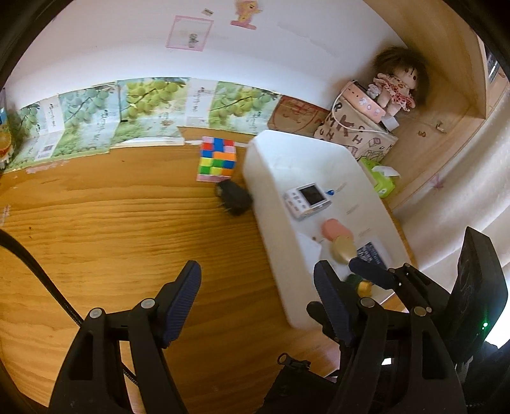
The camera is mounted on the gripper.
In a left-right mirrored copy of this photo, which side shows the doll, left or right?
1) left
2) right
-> 1
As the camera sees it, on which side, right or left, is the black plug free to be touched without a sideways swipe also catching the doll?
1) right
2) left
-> 2
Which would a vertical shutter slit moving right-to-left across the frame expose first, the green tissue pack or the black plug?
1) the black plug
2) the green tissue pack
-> 2
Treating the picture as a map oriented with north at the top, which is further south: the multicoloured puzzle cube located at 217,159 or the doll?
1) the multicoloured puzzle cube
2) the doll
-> 1
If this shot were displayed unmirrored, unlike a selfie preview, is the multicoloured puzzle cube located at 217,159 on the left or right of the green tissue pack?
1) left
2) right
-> 1
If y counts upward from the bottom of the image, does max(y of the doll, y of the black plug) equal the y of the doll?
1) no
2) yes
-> 2
